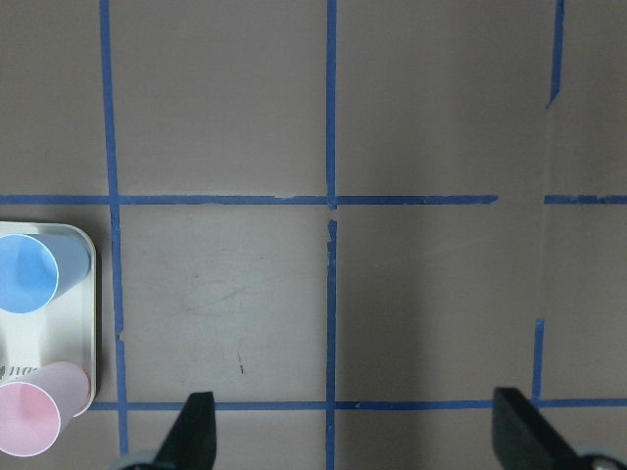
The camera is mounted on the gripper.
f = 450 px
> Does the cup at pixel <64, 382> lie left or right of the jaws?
left
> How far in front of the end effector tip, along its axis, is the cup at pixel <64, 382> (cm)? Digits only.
29.8
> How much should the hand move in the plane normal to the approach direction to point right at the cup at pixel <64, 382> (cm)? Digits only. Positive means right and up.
(-27.8, -13.0)
